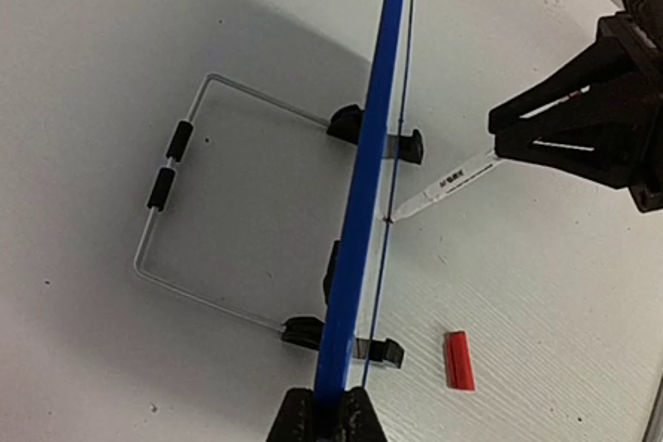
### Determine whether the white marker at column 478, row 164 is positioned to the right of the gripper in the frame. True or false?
True.

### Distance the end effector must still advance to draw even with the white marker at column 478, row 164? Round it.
17 centimeters.

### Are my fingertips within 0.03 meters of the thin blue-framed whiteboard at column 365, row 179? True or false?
False.

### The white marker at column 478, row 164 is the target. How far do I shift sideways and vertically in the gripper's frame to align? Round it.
8 centimeters to the right, then 3 centimeters down.

